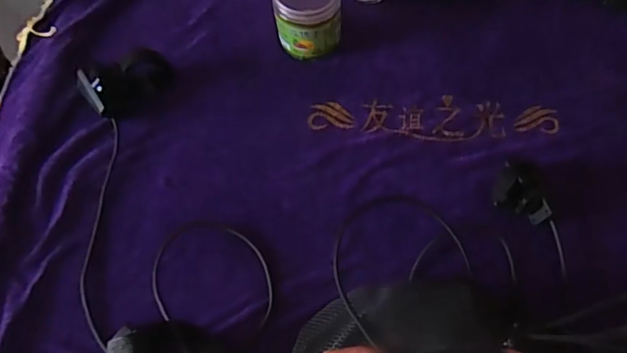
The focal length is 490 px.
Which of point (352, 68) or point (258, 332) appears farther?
point (352, 68)

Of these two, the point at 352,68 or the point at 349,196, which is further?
the point at 352,68

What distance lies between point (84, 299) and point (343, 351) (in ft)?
1.056

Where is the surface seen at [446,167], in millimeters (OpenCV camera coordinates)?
(156, -10, 557)

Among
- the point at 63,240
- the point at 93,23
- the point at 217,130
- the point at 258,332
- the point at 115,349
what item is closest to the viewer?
the point at 115,349

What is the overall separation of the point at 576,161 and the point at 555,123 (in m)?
0.055

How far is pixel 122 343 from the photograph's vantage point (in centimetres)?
42.6

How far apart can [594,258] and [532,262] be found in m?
0.071

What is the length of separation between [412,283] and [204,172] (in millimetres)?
275

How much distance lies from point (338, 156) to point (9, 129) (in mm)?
396

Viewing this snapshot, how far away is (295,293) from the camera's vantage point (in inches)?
19.84

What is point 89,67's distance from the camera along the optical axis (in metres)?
0.607

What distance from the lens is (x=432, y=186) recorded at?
54.5 cm

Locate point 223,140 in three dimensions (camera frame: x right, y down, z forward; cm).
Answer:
(-10.5, -4.2, 59.4)

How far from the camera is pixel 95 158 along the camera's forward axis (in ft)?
1.926

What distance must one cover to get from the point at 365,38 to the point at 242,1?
0.173m

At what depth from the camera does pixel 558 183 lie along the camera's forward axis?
20.86 inches

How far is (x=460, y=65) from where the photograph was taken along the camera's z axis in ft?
2.023

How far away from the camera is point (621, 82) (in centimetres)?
59.9

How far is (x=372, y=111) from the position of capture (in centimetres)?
59.9

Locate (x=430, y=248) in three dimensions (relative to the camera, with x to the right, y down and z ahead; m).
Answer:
(0.126, 0.078, 0.508)

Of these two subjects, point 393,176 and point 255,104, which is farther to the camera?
point 255,104

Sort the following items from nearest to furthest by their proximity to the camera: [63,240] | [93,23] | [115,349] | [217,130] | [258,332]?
[115,349], [258,332], [63,240], [217,130], [93,23]
